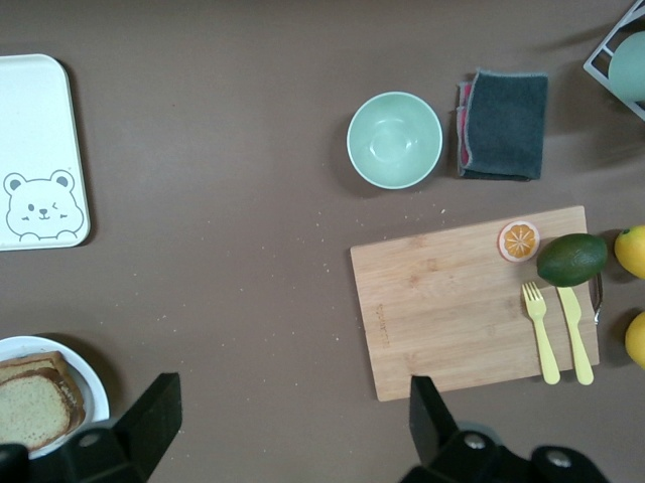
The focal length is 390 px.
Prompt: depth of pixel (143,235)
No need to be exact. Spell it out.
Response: Fifty-eight centimetres.

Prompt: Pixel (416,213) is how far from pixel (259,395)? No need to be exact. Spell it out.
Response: Thirty-seven centimetres.

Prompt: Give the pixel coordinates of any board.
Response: (454,303)

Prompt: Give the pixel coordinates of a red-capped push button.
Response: Red-capped push button not visible.

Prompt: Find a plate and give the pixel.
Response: (97,392)

